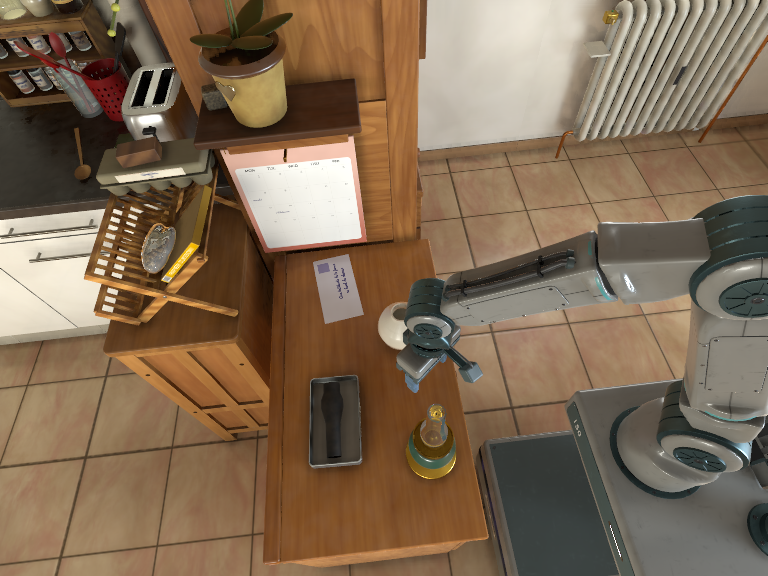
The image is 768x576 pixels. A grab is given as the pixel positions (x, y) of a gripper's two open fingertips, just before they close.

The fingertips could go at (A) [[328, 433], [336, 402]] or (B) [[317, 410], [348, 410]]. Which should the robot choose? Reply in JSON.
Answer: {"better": "B", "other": "too_narrow"}

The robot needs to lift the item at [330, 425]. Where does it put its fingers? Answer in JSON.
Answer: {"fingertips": [[320, 420], [346, 419]]}

